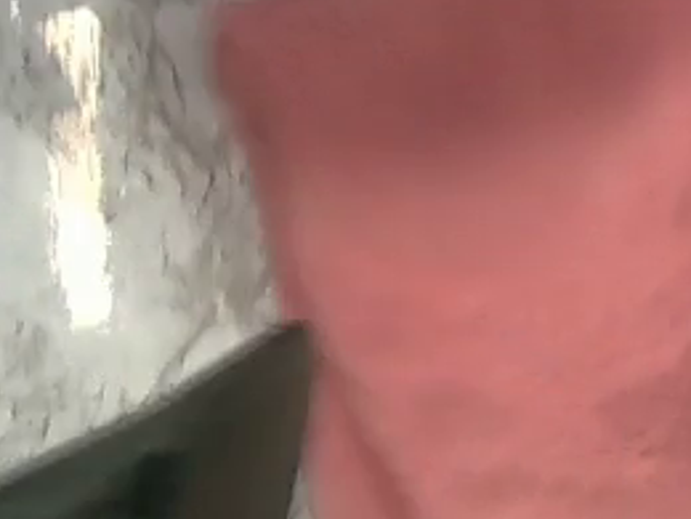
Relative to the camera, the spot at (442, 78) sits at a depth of 168 millimeters.
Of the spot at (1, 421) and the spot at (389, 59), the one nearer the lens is the spot at (389, 59).
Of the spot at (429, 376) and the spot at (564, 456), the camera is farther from the spot at (564, 456).
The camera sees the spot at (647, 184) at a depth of 196 millimeters.
